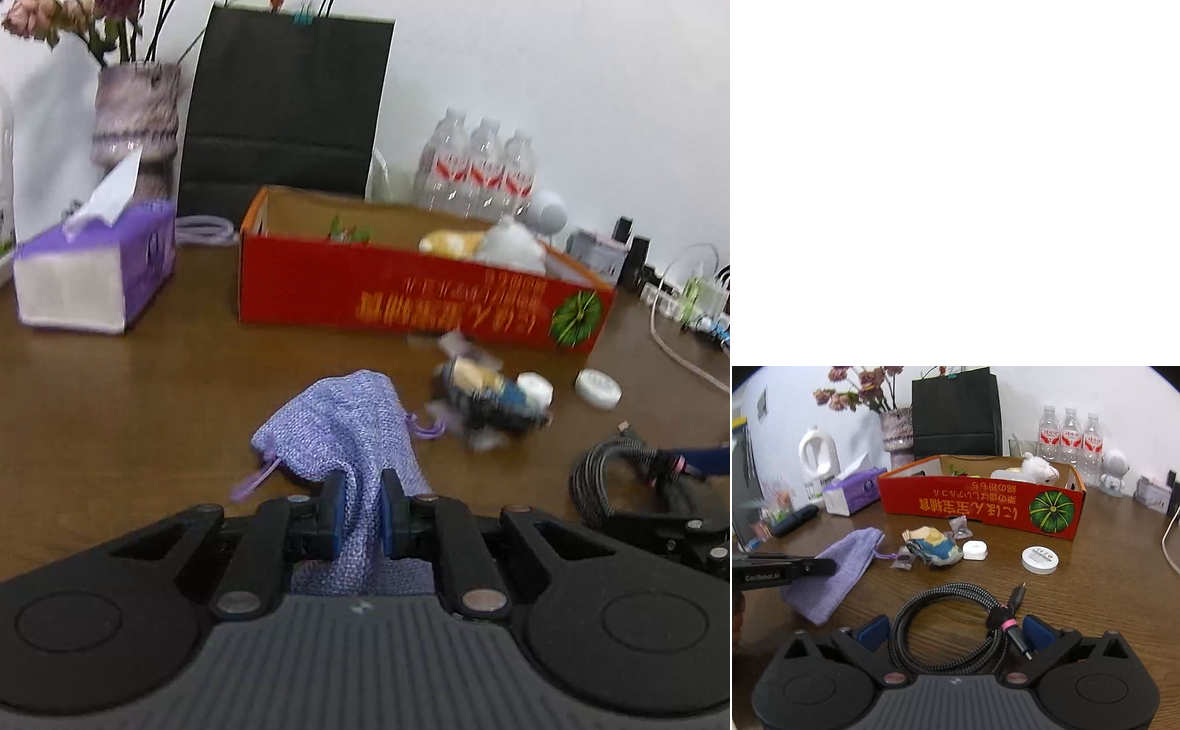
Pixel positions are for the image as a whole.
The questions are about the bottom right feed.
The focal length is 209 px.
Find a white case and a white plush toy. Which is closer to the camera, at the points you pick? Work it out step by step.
White case: at (975, 549), depth ≈ 23.0 cm
White plush toy: at (1039, 470), depth ≈ 28.0 cm
Comparison: 23.0 < 28.0
Closer to the camera: white case
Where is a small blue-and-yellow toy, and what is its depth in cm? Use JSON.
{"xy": [932, 546], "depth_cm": 22.5}
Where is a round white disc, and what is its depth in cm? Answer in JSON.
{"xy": [1040, 560], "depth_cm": 20.7}
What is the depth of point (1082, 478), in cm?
48.4
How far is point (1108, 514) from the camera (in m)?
0.327
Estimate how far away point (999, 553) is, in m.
0.237
